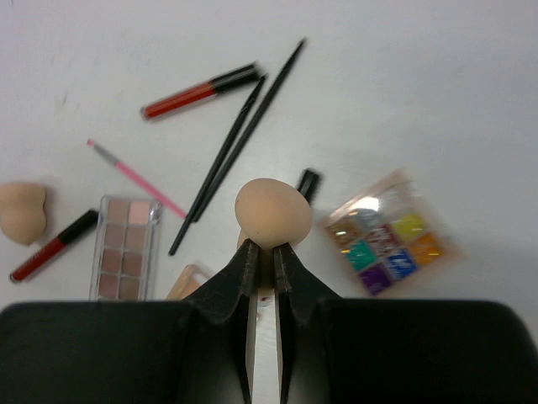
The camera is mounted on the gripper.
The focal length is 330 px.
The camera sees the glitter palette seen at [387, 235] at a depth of 23.1 centimeters.
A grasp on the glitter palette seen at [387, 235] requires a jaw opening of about 6.8 centimeters.
